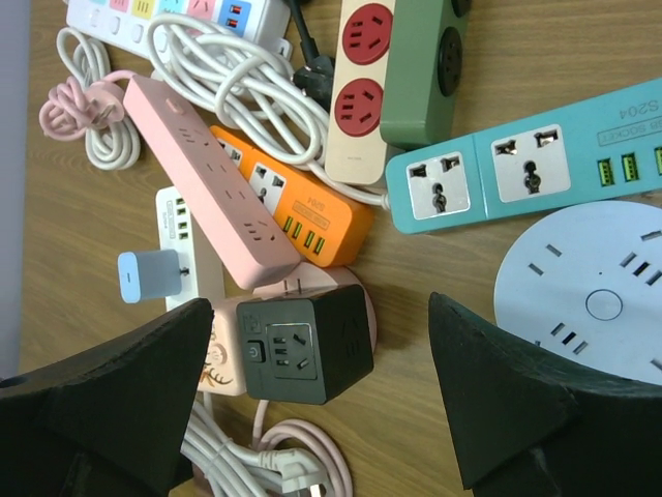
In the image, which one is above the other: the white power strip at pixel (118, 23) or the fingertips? In the image, the white power strip at pixel (118, 23) is above the fingertips.
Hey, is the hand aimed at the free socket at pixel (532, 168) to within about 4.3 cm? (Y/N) N
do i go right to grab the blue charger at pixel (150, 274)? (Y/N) N
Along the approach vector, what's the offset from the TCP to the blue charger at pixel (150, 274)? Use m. Approximately 0.124 m.
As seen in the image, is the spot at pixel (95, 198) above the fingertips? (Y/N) Y.
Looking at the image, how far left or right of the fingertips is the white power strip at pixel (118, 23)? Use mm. Something like 202 mm to the left.
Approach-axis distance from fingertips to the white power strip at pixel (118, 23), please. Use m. I'd say 0.344 m.
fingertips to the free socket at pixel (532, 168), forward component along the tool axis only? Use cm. That'd be 8.4 cm.
